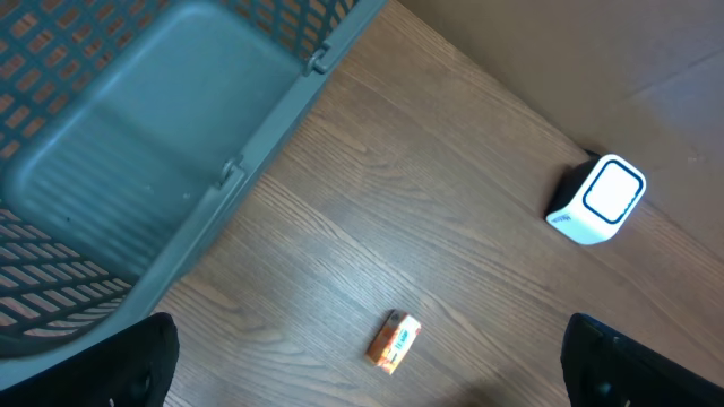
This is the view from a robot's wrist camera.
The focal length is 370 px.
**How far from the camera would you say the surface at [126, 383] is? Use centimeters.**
roughly 7.7 centimeters

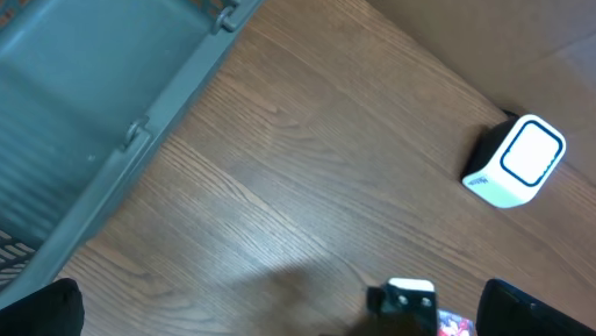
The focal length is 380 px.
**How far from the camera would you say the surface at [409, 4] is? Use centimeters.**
roughly 61.3 centimeters

